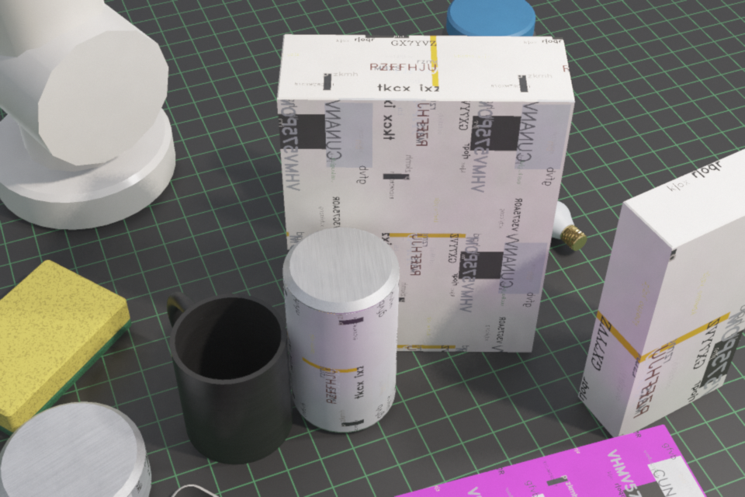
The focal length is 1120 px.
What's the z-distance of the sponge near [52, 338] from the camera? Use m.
0.715
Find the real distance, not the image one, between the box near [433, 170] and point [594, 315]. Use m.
0.203
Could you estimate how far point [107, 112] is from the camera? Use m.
0.770
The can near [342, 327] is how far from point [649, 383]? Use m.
0.189
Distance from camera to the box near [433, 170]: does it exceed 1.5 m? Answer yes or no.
No.
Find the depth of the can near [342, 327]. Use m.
0.620
